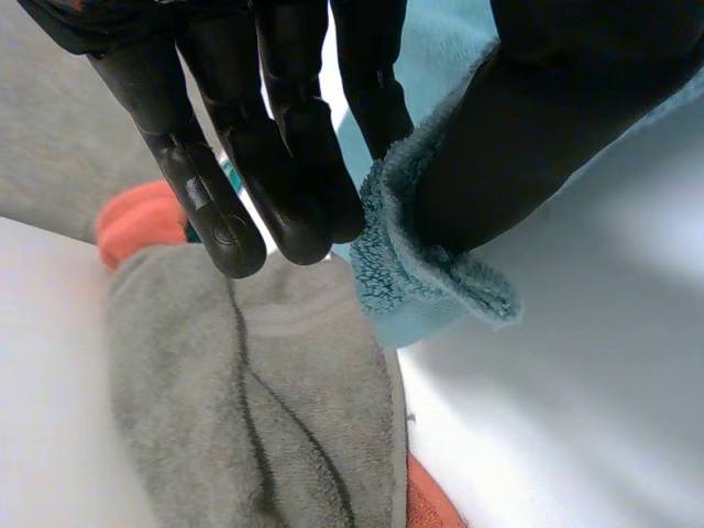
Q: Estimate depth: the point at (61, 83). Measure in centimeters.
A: 57.8 centimeters
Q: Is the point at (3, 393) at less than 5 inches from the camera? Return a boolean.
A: false
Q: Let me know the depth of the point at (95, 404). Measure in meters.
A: 0.374 meters
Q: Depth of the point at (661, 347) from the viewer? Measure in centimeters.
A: 17.5 centimeters
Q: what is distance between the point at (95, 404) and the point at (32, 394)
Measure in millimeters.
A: 47 millimeters
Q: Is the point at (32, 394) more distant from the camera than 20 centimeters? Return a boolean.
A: true
